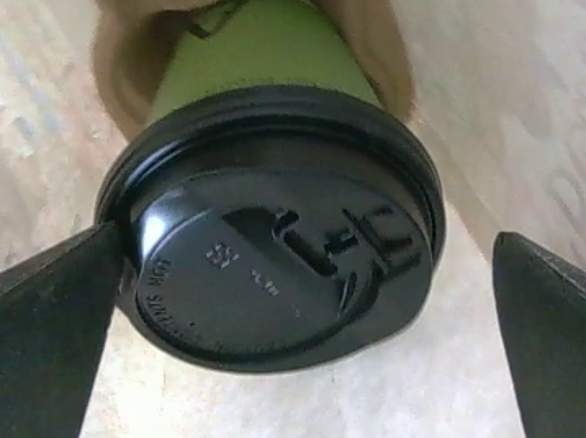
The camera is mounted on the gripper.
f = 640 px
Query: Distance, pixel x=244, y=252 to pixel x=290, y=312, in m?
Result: 0.021 m.
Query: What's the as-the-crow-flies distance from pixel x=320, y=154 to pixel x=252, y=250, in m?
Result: 0.027 m.
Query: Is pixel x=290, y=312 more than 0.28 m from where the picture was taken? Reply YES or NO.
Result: NO.
